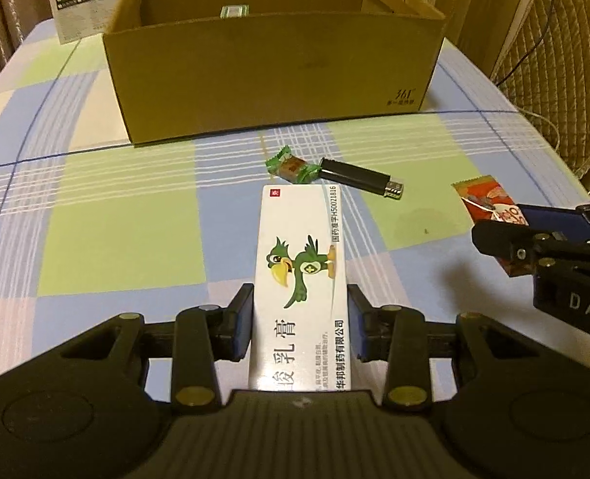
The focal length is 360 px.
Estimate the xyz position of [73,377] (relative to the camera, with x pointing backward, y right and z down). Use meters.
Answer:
(-0.061, -0.045, 0.029)

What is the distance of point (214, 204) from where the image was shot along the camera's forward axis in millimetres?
308

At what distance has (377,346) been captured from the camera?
10.1cm

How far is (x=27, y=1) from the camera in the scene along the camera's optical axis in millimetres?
950

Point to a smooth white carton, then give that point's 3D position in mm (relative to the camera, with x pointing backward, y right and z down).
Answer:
(299, 284), at (-144, 2, 18)

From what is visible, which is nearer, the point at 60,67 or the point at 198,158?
the point at 198,158

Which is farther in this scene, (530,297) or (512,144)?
(512,144)

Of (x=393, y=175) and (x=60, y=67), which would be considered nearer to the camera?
(x=393, y=175)

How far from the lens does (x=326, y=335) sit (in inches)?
5.25

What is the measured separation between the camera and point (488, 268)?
0.942ft

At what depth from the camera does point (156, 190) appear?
0.31 m

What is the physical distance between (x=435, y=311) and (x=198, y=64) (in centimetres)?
28.4

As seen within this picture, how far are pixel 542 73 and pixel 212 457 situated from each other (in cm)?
101.9

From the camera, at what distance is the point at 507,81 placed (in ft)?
2.67

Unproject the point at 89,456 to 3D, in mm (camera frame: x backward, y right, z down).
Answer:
(-43, -32, 35)

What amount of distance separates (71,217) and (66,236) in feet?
0.07

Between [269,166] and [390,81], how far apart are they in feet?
0.53

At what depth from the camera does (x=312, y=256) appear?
14.9cm
